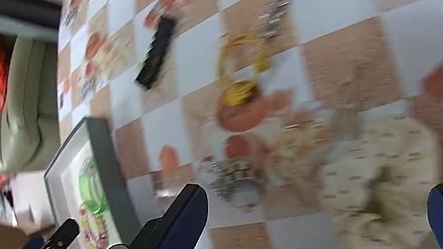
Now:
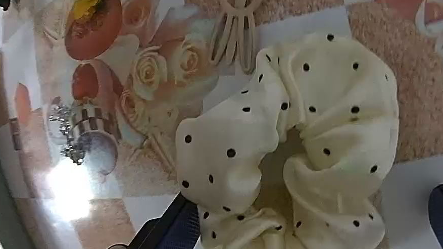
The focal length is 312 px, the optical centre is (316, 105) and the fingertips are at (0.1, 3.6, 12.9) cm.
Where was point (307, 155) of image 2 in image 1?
[390, 181]
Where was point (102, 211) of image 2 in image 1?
[245, 232]
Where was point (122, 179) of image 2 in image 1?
[266, 209]
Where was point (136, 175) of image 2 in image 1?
[277, 205]
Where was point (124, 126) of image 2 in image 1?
[271, 174]
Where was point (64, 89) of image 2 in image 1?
[216, 151]
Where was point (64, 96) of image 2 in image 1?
[216, 155]
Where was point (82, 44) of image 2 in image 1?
[234, 122]
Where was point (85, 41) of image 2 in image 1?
[236, 119]
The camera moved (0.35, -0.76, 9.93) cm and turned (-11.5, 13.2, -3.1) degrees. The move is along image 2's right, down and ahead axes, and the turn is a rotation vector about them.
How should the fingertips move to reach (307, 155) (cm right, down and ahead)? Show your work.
In image 1: (390, 181)
Lens distortion: too large to triangulate
Estimated depth ~ 10.3 cm
Right of the camera = (x - centre x) * depth / focal length = (307 - 316) * 10.3 / 312 = -0.3 cm
Down from the camera = (y - centre y) * depth / focal length = (155 - 105) * 10.3 / 312 = 1.7 cm
From the fingertips = (right, down, depth) - fingertips = (-0.3, 1.7, 10.3) - (0.1, 3.6, 12.9) = (-0.4, -1.9, -2.6) cm
Between the fingers? no
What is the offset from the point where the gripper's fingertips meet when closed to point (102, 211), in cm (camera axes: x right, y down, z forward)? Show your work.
In image 1: (245, 232)
Lens distortion: too large to triangulate
Estimated depth ~ 14.6 cm
Right of the camera ~ -12.8 cm
Down from the camera ~ 6.3 cm
From the fingertips = (right, down, depth) - fingertips = (-12.8, 6.3, 14.6) - (0.1, 3.6, 12.9) = (-12.9, 2.7, 1.7) cm
Between the fingers? no
